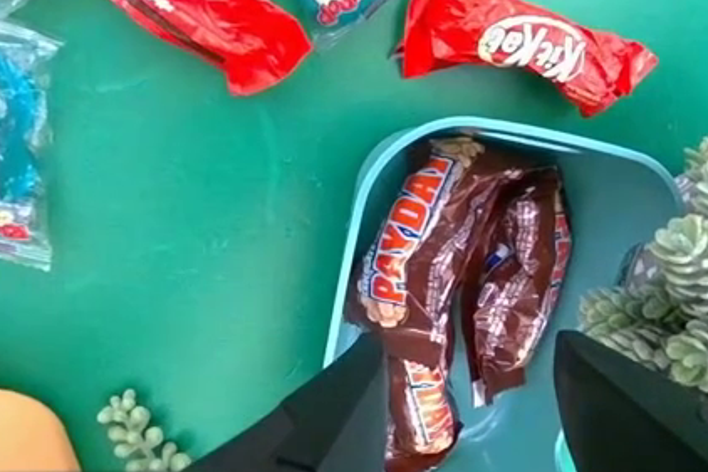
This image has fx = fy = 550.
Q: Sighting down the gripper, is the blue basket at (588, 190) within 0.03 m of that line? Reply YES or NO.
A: NO
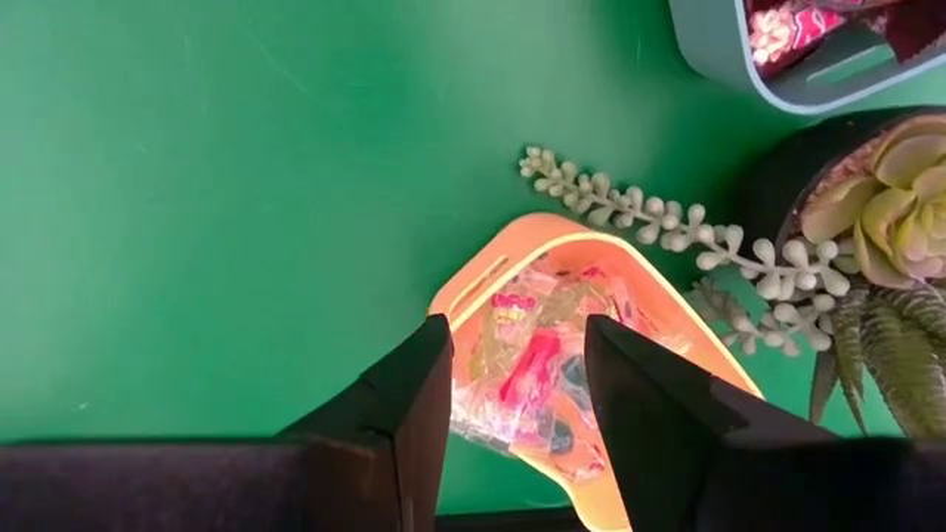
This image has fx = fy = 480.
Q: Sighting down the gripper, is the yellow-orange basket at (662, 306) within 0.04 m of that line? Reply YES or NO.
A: NO
